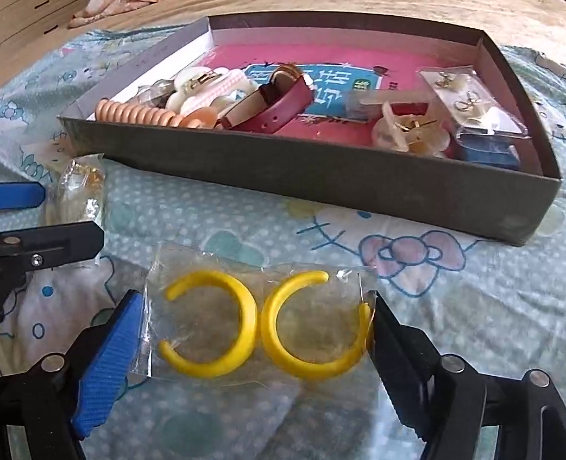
How far is the surface at (91, 272) located from the surface at (345, 81)? Use a full sentence. Answer: In the real scene, the surface at (91, 272) and the surface at (345, 81) are separated by 8.5 inches, point to point.
How far is the surface at (201, 439) located from the surface at (345, 128)? Use a full sentence. Answer: In the real scene, the surface at (201, 439) and the surface at (345, 128) are separated by 7.1 inches, point to point.
How far is the surface at (173, 236) located from the surface at (337, 304)? Use a full sentence. Answer: In the real scene, the surface at (173, 236) and the surface at (337, 304) are separated by 3.4 inches, point to point.
Depth of the surface at (91, 272) minus depth of the surface at (201, 439)? Use a full sentence. Answer: The camera's distance to the surface at (91, 272) is greater than its distance to the surface at (201, 439) by 2.0 inches.
What's the range from the camera to the surface at (337, 304)? Use a full sentence. Answer: As far as I can tell, the surface at (337, 304) is 4.4 inches from the camera.
Which object has the greater depth, the surface at (338, 274) or the surface at (173, 236)? Use a full sentence. Answer: Of the two, the surface at (338, 274) and the surface at (173, 236), the farther is the surface at (173, 236).
The surface at (345, 81) — depth? Use a full sentence. Answer: The camera's distance to the surface at (345, 81) comes out to 9.2 inches.
